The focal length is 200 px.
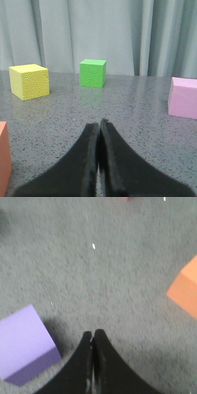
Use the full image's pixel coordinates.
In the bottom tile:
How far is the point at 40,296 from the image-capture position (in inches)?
12.37

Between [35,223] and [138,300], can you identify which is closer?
[138,300]

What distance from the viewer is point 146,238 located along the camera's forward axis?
1.263ft

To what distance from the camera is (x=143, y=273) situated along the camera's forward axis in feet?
1.135

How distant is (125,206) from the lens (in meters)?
0.423

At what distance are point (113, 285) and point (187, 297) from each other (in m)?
0.112

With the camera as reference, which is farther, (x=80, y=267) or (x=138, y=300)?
(x=80, y=267)

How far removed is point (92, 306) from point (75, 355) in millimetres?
225

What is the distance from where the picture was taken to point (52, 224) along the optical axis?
388 mm

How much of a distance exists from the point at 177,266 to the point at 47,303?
0.232 m

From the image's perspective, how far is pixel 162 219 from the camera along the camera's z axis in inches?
16.21

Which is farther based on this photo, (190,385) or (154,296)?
(154,296)

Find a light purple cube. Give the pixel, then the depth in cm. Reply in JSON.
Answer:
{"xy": [19, 342], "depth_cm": 22.0}

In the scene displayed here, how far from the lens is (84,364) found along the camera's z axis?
8.0 cm

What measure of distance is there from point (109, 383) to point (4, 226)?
39.4 cm

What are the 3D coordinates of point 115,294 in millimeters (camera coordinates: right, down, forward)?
(28, -2, 323)

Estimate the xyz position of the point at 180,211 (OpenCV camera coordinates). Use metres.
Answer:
(0.172, -0.177, 0.427)

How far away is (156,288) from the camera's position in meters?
0.334
